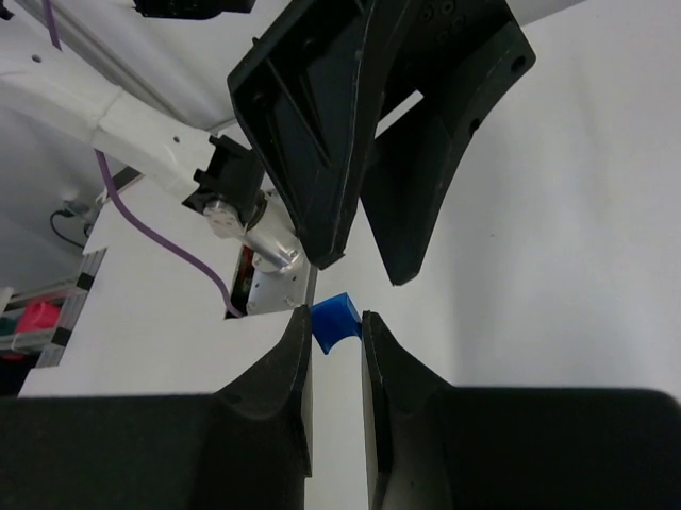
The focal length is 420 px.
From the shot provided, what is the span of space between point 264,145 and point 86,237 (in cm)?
136.3

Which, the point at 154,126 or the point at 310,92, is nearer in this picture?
the point at 310,92

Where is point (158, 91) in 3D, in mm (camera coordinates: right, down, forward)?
(-366, -324, 797)

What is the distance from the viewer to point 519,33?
17.6cm

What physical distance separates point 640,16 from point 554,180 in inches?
8.68

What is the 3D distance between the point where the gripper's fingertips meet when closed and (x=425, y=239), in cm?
6.0

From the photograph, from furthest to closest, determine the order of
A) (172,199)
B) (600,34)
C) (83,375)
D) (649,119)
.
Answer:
(172,199)
(83,375)
(600,34)
(649,119)

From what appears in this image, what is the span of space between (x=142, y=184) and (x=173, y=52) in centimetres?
29.8

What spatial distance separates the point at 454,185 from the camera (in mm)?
470

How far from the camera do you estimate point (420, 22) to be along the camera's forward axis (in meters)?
0.167

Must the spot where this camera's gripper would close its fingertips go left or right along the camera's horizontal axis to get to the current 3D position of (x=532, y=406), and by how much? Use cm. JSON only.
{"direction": "right", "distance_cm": 1.8}

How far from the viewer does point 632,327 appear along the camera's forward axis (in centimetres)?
31.8

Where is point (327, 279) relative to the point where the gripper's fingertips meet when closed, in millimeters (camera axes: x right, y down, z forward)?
(-22, 2, 351)

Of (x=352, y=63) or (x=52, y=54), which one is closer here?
(x=352, y=63)

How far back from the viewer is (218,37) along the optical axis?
0.693 m

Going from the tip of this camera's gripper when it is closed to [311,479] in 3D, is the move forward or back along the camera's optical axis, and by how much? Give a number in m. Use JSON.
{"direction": "back", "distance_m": 0.061}

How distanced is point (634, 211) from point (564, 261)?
7.1 centimetres

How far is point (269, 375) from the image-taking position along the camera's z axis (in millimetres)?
87

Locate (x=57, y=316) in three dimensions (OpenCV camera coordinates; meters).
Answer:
(-0.559, 0.108, 0.797)

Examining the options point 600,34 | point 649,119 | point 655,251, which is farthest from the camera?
point 600,34

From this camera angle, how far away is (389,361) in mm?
96

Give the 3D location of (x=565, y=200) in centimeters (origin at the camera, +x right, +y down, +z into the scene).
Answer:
(20.6, -5.7, 39.5)

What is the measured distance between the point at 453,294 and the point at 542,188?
0.452 feet

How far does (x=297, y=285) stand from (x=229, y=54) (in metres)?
0.462

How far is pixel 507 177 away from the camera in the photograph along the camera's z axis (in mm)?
439

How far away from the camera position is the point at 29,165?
105.3 cm
